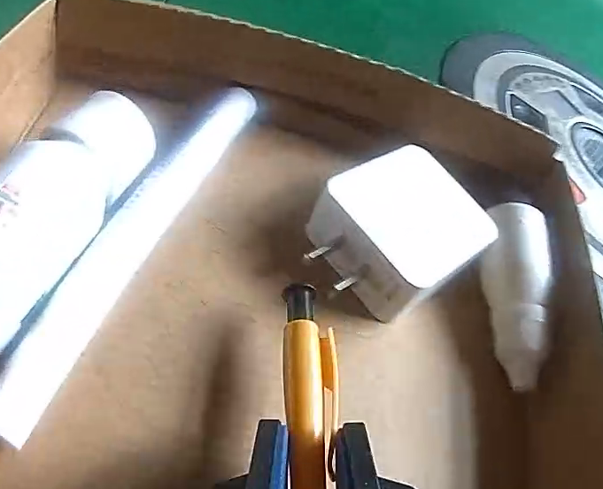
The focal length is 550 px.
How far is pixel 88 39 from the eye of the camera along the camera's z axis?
18.3 centimetres

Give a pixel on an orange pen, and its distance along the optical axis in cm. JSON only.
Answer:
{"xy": [313, 483], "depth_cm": 11.0}

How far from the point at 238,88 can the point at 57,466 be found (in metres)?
0.143

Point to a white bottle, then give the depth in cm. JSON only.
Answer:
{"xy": [32, 235], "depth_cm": 12.8}

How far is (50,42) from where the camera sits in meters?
0.178

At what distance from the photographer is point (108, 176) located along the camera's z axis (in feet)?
0.487

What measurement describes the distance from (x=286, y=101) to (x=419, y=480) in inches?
5.60

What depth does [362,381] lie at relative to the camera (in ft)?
0.518

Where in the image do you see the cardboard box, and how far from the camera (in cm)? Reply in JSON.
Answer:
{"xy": [227, 41], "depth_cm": 18.7}

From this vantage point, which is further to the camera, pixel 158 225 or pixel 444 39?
pixel 444 39

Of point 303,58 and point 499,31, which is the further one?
point 499,31

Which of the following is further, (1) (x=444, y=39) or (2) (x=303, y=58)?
(1) (x=444, y=39)

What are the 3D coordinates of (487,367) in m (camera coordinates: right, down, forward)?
(0.064, 0.041, 0.175)

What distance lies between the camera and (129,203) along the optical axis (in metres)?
0.156

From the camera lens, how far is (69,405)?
0.418 feet

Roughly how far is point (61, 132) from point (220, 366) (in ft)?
0.264

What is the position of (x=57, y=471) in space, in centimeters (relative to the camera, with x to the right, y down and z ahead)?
(-6.1, 5.5, 11.7)

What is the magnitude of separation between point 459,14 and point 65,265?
306 mm

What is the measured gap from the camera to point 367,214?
6.50 inches

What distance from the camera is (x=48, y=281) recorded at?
0.431ft
